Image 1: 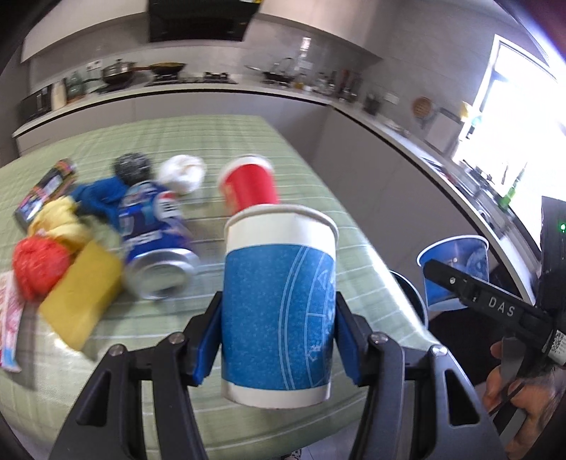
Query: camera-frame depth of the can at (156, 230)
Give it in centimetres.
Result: 15.0 cm
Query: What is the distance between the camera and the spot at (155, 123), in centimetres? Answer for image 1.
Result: 43.5 cm
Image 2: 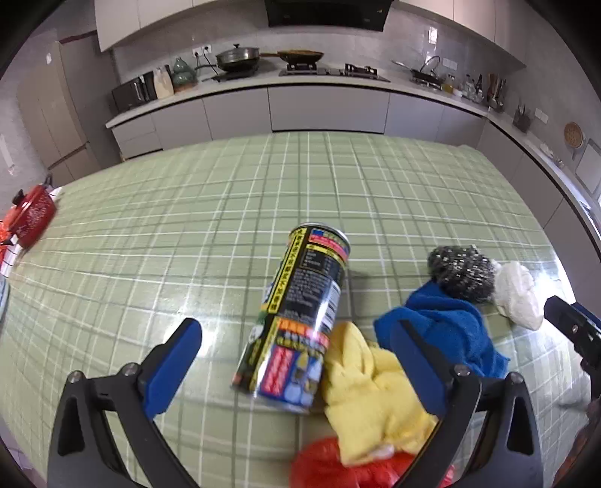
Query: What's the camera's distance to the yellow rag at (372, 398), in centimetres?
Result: 10.5 cm
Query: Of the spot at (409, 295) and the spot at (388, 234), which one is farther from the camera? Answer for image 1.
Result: The spot at (388, 234)
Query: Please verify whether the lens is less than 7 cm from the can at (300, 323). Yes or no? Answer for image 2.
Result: No
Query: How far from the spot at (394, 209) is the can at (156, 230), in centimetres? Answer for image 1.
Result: 144.7 cm
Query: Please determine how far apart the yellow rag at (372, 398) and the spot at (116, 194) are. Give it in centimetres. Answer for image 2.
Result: 47.8 cm
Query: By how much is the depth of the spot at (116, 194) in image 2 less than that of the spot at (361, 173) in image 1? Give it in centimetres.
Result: 118.1 cm
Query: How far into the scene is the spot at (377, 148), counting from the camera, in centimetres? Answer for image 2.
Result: 35.8 cm
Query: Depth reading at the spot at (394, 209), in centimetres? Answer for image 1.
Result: 128.0 cm
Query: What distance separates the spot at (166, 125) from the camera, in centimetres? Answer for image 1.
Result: 43.5 cm
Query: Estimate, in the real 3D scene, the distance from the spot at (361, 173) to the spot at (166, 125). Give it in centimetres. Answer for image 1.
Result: 143.3 cm
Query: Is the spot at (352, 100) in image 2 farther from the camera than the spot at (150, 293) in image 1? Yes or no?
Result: Yes
